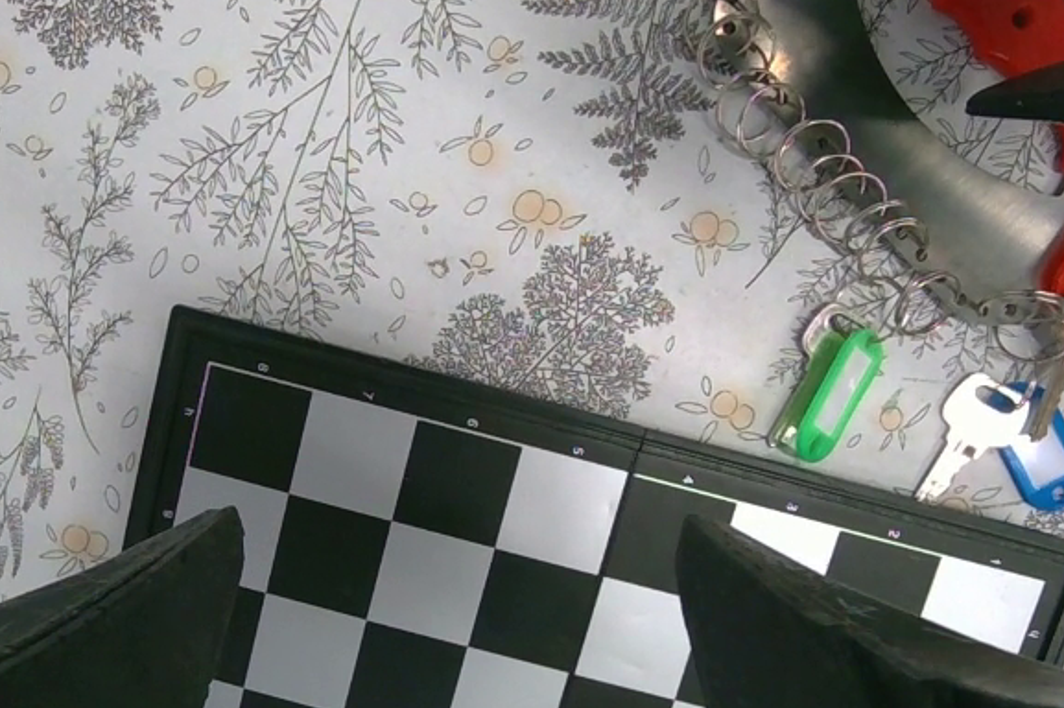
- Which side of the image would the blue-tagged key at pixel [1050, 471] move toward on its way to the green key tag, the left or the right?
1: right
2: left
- 2: left
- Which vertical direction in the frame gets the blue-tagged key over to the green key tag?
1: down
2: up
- 2: up
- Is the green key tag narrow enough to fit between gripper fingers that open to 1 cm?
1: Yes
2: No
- 2: No
